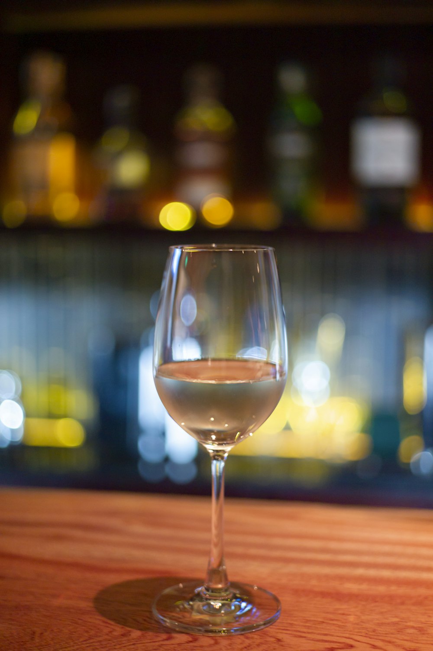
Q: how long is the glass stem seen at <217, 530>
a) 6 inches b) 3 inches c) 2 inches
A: b
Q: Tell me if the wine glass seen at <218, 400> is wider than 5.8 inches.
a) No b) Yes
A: a
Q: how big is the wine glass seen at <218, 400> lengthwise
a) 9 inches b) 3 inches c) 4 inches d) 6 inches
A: a
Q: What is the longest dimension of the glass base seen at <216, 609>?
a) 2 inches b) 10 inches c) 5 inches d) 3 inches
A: d
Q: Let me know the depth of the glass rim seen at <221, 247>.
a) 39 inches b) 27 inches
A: b
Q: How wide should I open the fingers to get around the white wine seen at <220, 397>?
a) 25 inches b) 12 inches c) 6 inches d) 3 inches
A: d
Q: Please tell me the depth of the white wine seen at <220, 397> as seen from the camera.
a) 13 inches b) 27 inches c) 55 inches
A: b
